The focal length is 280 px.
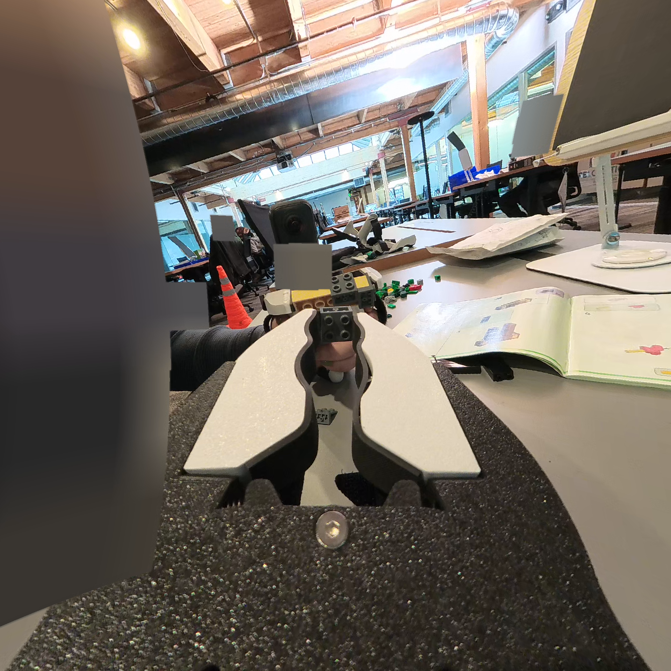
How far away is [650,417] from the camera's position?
0.570 ft

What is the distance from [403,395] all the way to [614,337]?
0.283m

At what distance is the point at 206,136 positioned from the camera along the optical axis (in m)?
4.701

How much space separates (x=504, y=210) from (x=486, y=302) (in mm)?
4048

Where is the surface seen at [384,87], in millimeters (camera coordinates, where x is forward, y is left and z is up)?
(4522, -789, 3977)

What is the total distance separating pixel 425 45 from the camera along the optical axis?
3.880m

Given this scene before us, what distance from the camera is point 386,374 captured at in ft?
0.294

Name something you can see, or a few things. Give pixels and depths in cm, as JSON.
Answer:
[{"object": "open instruction booklet", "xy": [544, 334], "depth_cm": 25.9}, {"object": "dark grey studded brick", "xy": [336, 321], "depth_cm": 14.0}]

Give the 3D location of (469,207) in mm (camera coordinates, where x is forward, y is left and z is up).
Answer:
(4582, -2182, 2085)

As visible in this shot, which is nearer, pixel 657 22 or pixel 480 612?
pixel 480 612

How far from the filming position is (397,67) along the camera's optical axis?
4.425m

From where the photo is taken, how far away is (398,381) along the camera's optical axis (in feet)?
0.285

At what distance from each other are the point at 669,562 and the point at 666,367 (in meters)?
0.153

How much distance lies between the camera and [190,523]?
0.054 metres

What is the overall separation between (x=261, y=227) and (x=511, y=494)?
1.189 metres

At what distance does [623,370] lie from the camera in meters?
0.210

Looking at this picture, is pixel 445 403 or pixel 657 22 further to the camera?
pixel 657 22

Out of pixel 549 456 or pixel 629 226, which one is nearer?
pixel 549 456
